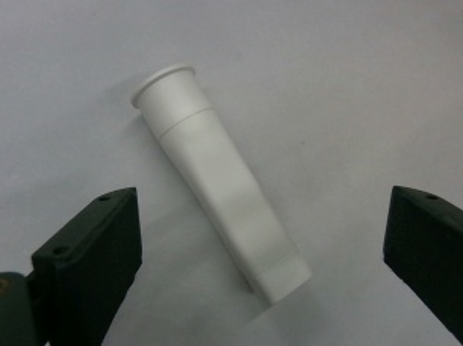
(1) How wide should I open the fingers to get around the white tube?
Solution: about 2.1 cm
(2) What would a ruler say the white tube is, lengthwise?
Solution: about 8.7 cm
